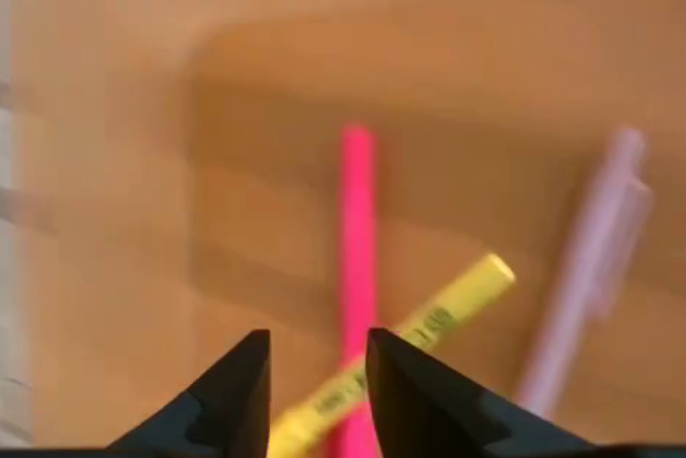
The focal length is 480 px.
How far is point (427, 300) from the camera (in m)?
0.150
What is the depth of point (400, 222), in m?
0.150
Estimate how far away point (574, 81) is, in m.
0.132
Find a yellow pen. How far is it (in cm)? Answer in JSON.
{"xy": [459, 299], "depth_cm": 14.5}
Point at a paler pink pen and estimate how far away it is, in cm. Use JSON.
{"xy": [579, 281], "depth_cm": 13.4}
